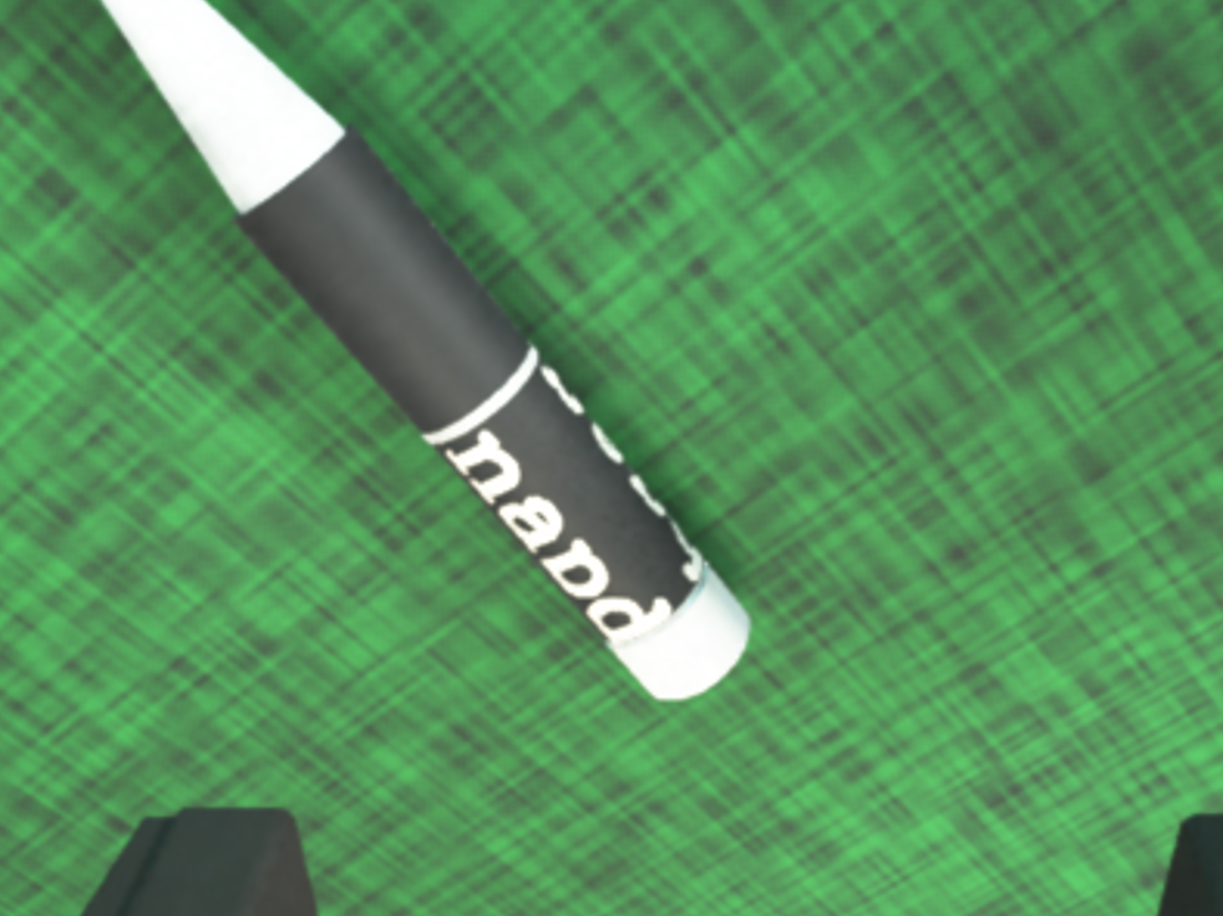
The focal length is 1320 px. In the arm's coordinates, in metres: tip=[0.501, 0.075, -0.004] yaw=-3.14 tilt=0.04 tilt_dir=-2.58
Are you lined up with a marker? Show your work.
Marker: pixel (423, 327)
Going straight down, the gripper lands at: (713, 374)
Offset right in the picture ~ -0.034 m
Offset up in the picture ~ 0.014 m
Picture right, in the arm's axes = (cos(yaw), sin(yaw)) = (cos(-3.14), sin(-3.14)) = (-1.000, -0.002)
Picture up, in the arm's axes = (-sin(yaw), cos(yaw)) = (0.002, -1.000)
Move = offset right * picture right + offset up * picture up = -0.034 * (-1.000, -0.002) + 0.014 * (0.002, -1.000) = (0.034, -0.014) m
Goal = tip + move = (0.501, 0.075) + (0.034, -0.014) = (0.535, 0.061) m
Length of the move = sqrt(0.034**2 + (-0.014)**2) = 0.037 m
Lined up (within 0.02 m)? 0.037 >= 0.02, so no
